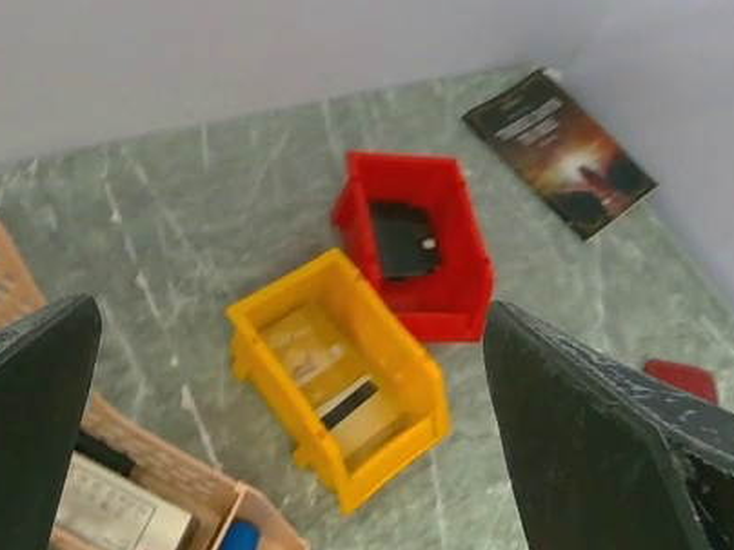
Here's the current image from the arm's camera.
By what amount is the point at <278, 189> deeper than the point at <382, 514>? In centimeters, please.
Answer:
about 14 centimetres
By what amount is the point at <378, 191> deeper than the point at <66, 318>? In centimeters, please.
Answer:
about 60 centimetres
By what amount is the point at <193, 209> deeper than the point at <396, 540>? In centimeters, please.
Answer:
about 10 centimetres
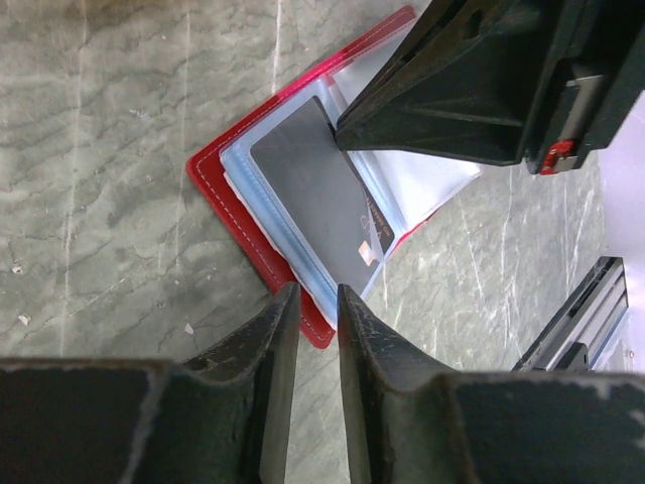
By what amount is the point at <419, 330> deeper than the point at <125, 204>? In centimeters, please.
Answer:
about 11 centimetres
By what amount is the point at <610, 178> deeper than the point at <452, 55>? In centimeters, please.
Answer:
about 37 centimetres
